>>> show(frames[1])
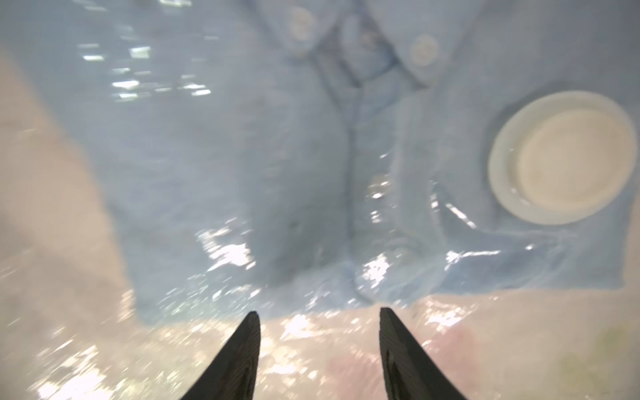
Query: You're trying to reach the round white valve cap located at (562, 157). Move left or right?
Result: right
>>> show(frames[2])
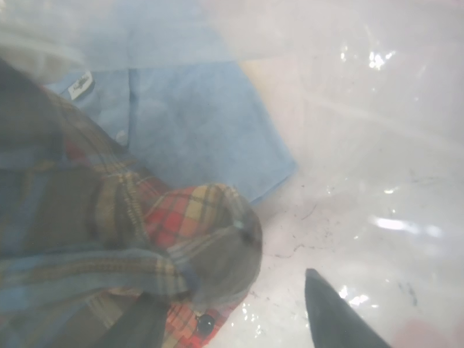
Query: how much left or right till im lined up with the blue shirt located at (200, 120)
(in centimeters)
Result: left by 3.1 centimetres
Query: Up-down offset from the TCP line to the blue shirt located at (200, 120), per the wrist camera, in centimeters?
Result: up by 4.9 centimetres
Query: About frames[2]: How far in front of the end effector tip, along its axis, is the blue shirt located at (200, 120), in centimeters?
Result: about 10.8 centimetres
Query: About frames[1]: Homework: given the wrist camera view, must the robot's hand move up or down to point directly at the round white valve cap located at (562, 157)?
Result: up
